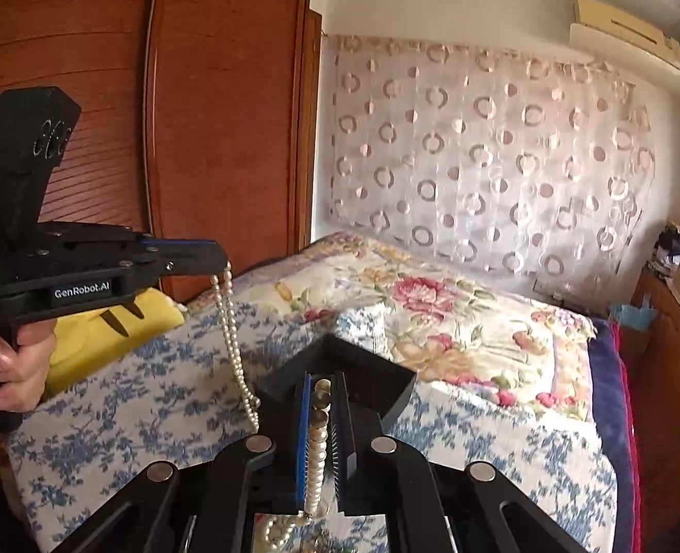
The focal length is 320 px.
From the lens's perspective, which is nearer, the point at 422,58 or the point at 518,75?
the point at 518,75

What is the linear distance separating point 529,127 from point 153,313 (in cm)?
211.0

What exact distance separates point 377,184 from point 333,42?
3.918 feet

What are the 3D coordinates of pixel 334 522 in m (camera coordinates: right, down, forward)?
(-0.002, 0.218, 0.223)

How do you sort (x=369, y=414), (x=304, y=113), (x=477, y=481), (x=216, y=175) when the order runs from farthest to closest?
(x=304, y=113), (x=216, y=175), (x=369, y=414), (x=477, y=481)

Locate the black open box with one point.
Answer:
(364,369)

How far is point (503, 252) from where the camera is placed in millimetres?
1925

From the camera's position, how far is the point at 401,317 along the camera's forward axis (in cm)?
108.0

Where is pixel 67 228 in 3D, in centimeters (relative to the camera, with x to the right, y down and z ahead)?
(-17.1, -3.5, 14.5)

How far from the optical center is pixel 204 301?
3.111 feet

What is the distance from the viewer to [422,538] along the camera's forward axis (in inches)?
1.78

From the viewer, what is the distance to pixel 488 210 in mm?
1889

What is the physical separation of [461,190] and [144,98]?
183.6 centimetres

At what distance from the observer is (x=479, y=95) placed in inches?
64.72

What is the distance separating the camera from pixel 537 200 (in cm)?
169.4

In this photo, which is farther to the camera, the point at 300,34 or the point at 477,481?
the point at 300,34

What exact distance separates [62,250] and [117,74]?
2.957ft

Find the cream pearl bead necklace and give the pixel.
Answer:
(232, 337)

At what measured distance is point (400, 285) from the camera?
130.5 cm
